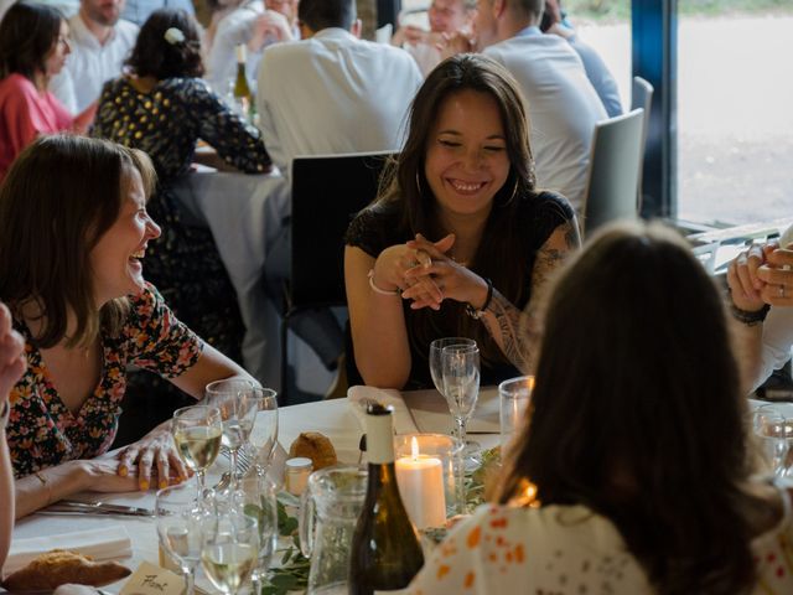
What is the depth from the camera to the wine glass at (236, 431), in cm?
253.5
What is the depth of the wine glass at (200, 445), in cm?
244.6
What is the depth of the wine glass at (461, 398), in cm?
269.1
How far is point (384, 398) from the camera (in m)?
2.917
